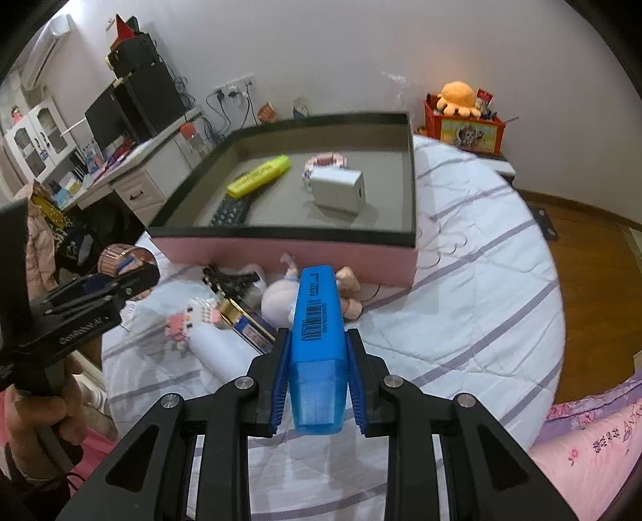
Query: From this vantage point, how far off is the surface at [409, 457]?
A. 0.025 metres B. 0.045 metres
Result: B
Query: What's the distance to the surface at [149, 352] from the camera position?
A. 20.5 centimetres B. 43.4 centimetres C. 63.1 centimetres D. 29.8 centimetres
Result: A
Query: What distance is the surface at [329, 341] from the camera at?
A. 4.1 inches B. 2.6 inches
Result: A
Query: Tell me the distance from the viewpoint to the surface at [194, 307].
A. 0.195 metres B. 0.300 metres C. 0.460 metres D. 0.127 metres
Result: A
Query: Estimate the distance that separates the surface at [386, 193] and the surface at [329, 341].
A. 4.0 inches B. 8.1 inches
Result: B
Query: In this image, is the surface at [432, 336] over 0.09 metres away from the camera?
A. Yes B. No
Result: A
